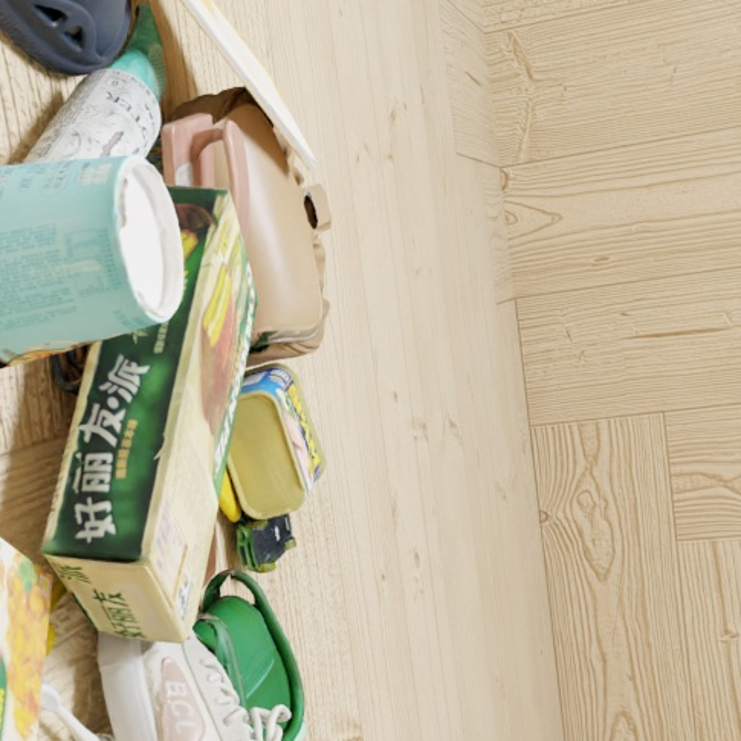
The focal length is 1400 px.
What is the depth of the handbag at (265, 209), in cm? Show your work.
Edges: (201, 95), (316, 348)
Actual span ≈ 20.4 cm
Apparent span = sqrt((316 - 201)^2 + (348 - 95)^2) = 278 px
Distance = focal length * actual span / apparent span = 1400 * 20.4 / 278 = 102.7 cm
